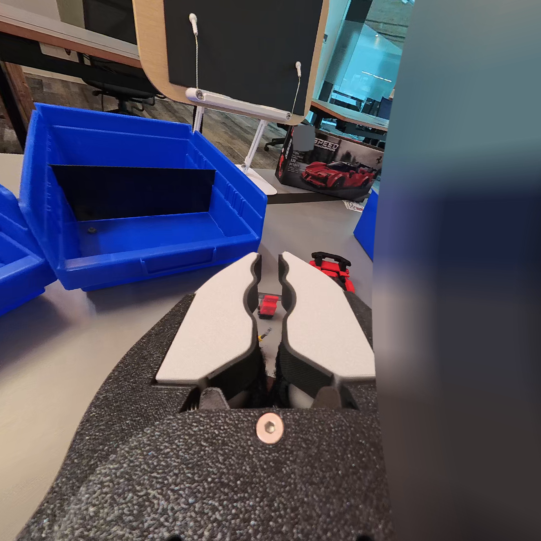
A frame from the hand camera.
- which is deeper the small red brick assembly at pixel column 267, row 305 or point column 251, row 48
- point column 251, row 48
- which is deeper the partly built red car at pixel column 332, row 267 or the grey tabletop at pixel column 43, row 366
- the partly built red car
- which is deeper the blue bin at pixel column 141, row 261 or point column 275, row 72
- point column 275, row 72
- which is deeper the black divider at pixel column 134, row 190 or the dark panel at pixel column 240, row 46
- the dark panel
